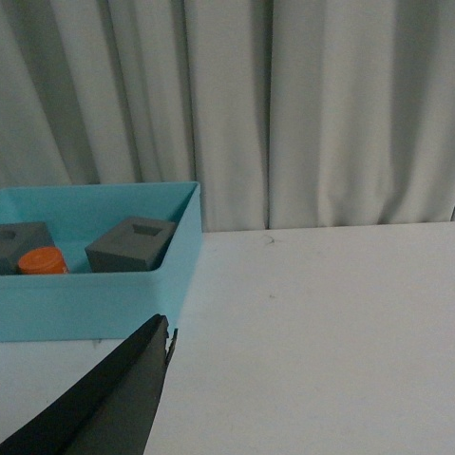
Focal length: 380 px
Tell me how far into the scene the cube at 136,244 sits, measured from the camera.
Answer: The z-distance from the camera to the cube at 136,244 is 458 millimeters.
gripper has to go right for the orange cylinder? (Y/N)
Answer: N.
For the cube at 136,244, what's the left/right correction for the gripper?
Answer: The lateral move that lines the hand up with the cube at 136,244 is 177 millimeters to the left.
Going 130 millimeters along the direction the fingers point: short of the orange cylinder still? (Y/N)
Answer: Y.
